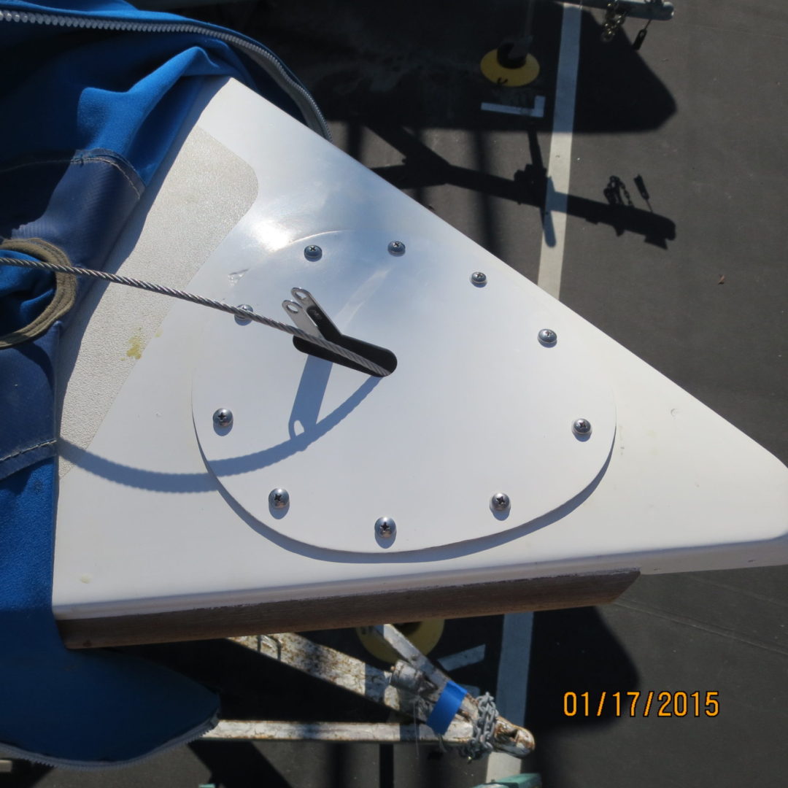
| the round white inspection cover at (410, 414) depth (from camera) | 497 mm |
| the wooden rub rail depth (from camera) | 493 mm |
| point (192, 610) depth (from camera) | 484 mm |
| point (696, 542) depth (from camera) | 477 mm |
